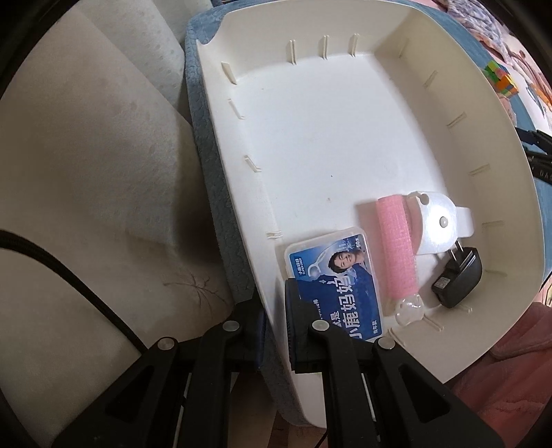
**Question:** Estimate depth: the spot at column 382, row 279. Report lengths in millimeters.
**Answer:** 395 millimeters.

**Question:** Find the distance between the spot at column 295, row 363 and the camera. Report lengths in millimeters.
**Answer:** 66 millimeters.

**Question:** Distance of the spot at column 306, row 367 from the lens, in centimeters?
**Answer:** 6.6 centimeters.

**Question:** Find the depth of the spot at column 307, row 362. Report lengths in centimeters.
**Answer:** 6.6 centimeters.

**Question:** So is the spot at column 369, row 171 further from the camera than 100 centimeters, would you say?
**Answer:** No.

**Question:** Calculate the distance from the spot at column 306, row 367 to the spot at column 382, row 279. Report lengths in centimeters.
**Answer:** 39.1 centimeters.

